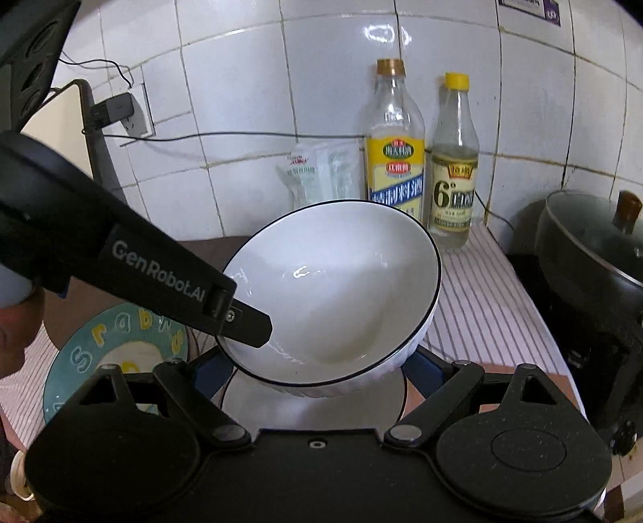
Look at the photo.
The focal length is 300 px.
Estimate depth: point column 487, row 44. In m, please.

I'd estimate 0.257 meters.

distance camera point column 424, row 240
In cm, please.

12.7 centimeters, roughly.

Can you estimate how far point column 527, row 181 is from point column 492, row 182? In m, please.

Around 0.069 meters, point to point.

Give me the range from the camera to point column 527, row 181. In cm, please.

Its depth is about 37.3 centimeters.

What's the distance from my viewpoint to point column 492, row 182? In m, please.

Maybe 0.384 meters.

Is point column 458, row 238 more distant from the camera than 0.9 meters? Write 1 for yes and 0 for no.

0

